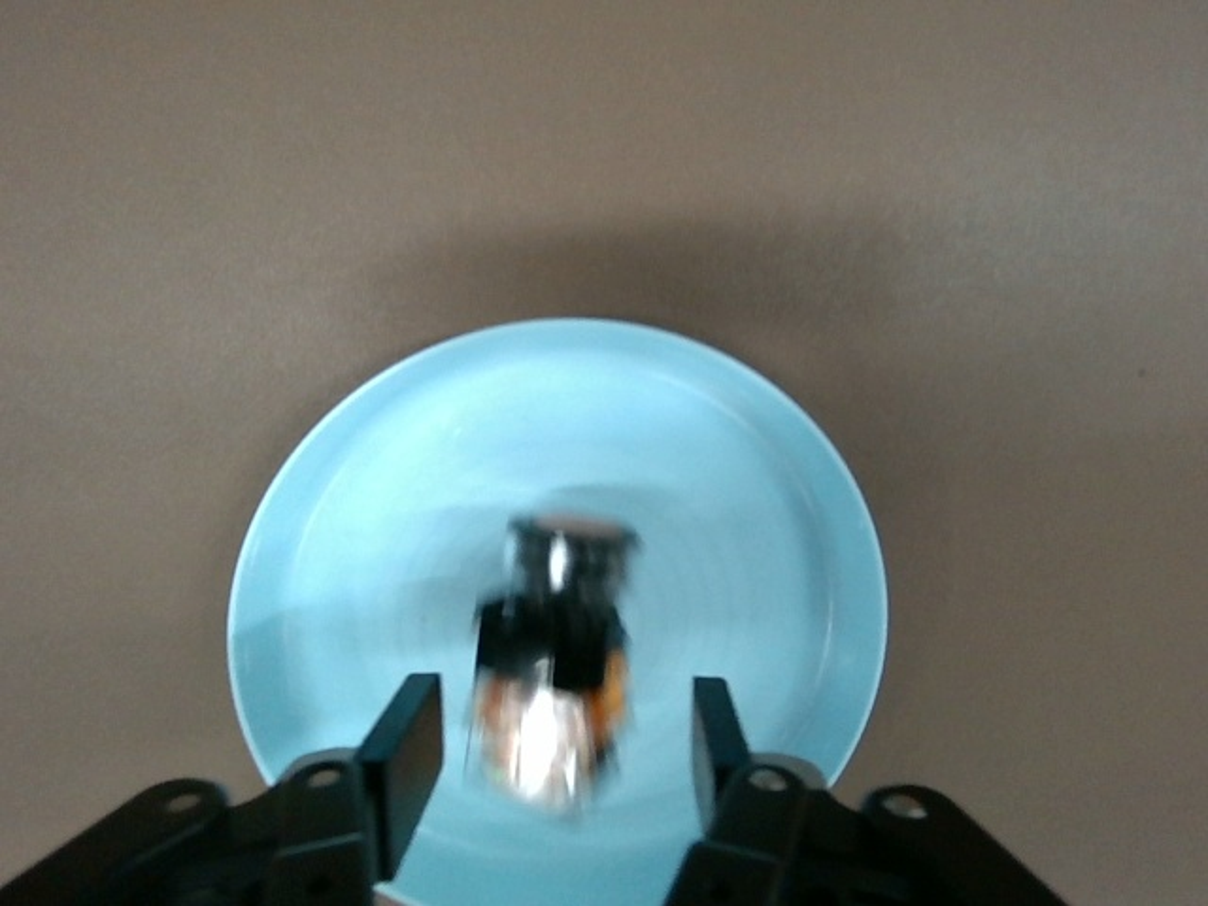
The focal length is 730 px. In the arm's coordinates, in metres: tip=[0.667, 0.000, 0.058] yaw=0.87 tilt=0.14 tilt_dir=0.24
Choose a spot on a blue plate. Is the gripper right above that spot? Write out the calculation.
Blue plate: pixel (627, 423)
Going straight down, the gripper lands at: (558, 671)
Error right in the picture: about 0.021 m
Error up in the picture: about 0.065 m
Picture right, in the arm's axes = (cos(yaw), sin(yaw)) = (cos(0.87), sin(0.87)) = (0.645, 0.764)
Picture up, in the arm's axes = (-sin(yaw), cos(yaw)) = (-0.764, 0.645)
Move = error right * picture right + error up * picture up = 0.021 * (0.645, 0.764) + 0.065 * (-0.764, 0.645) = (-0.036, 0.058) m
New position = tip + move = (0.667, 0.000) + (-0.036, 0.058) = (0.631, 0.058) m
Length of the move = sqrt((-0.036)^2 + 0.058^2) = 0.068 m
Lined up (within 0.02 m)? 0.068 >= 0.02, so no
